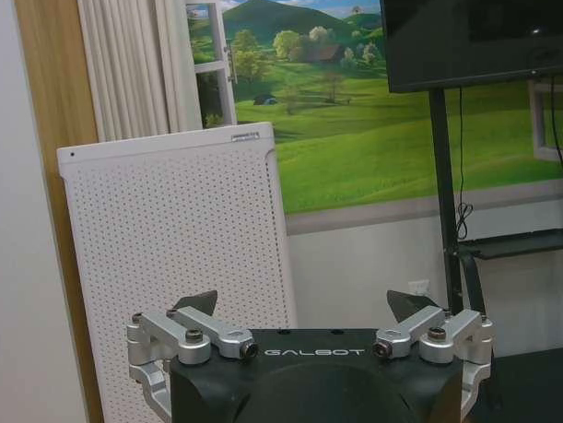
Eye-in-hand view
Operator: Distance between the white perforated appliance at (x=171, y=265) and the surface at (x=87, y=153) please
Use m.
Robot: The distance is about 0.354 metres.
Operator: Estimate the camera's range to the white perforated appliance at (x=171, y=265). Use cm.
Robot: It's about 93.6 centimetres away.
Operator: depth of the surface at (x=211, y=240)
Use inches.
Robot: It's 36.7 inches away.
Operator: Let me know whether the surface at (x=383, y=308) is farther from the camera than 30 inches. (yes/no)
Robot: yes
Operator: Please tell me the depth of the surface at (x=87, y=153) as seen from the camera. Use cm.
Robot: 90.9 centimetres from the camera.
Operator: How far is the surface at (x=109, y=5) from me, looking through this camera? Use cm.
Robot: 124.5 centimetres.
